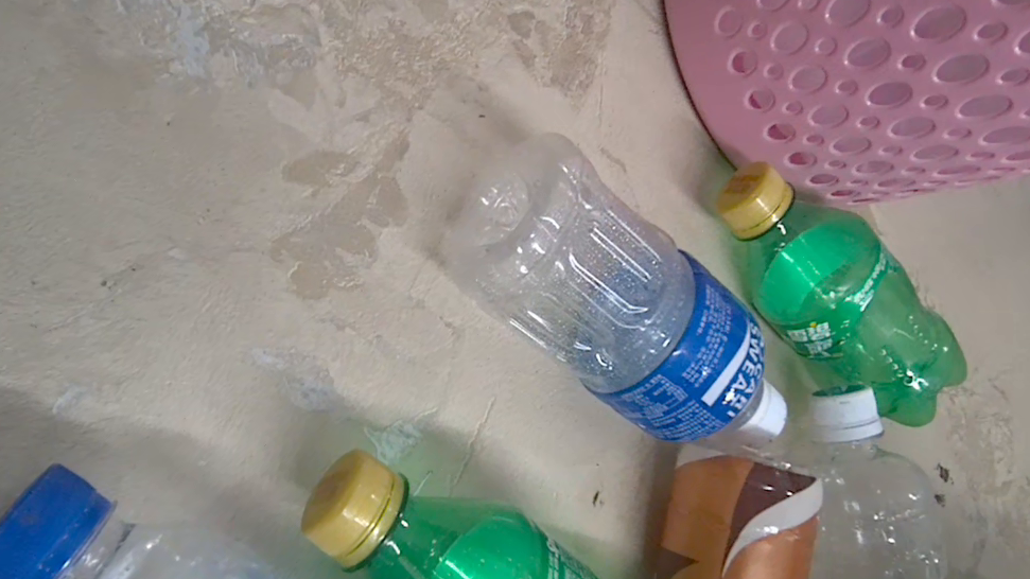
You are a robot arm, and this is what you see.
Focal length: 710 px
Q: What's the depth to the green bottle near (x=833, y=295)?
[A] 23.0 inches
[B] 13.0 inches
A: [B]
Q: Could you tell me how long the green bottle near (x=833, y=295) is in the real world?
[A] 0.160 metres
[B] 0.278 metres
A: [A]
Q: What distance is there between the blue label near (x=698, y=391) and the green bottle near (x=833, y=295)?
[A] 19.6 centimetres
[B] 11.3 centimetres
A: [B]
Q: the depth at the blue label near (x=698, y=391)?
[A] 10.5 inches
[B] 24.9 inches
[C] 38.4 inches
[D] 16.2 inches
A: [A]
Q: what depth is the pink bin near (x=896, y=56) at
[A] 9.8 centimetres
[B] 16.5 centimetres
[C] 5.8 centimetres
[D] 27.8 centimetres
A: [D]
